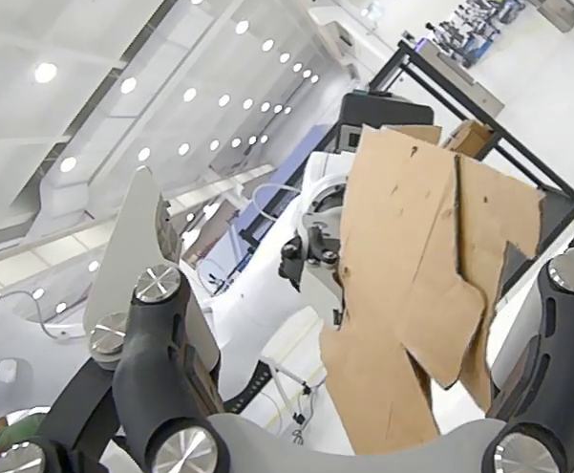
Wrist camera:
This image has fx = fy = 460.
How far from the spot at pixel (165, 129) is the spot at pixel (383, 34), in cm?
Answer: approximately 283.1 cm
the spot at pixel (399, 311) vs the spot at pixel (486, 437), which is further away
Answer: the spot at pixel (399, 311)
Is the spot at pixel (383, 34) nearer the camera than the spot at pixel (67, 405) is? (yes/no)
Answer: no
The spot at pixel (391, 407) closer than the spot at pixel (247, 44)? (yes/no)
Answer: yes
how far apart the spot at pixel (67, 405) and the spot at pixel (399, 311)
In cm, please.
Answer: approximately 12.6 cm
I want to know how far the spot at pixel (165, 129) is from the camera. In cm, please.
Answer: approximately 576.1 cm
